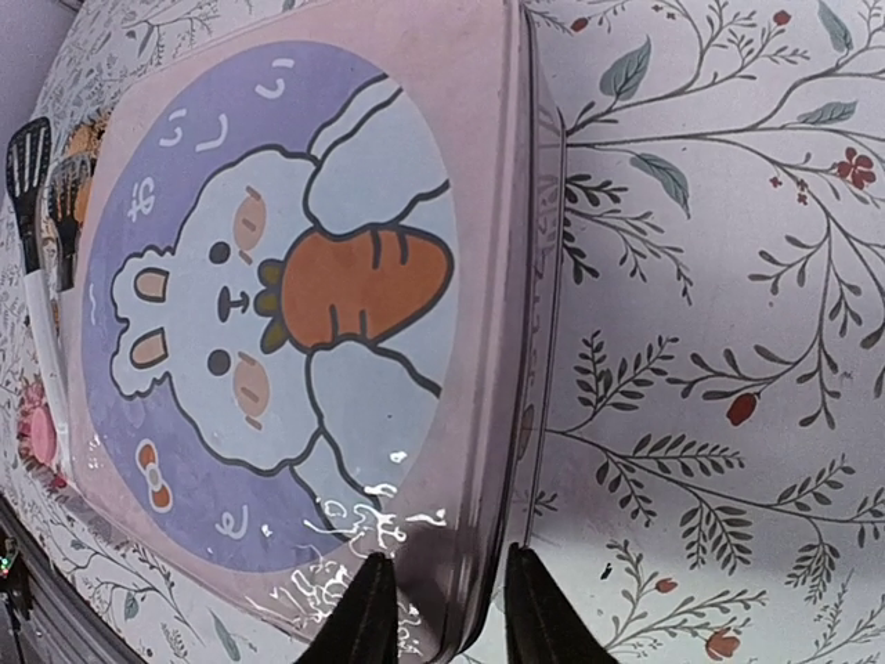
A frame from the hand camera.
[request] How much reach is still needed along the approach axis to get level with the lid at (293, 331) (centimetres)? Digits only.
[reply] 3.8
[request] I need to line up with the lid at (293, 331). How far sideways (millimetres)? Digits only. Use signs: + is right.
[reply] -38
